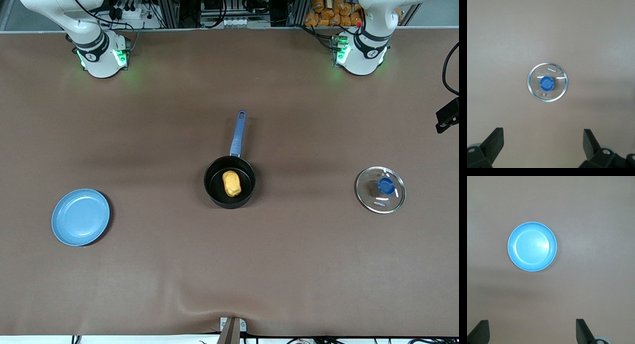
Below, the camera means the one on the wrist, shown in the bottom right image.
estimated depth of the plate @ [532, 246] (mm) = 608
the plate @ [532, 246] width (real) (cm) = 19.9
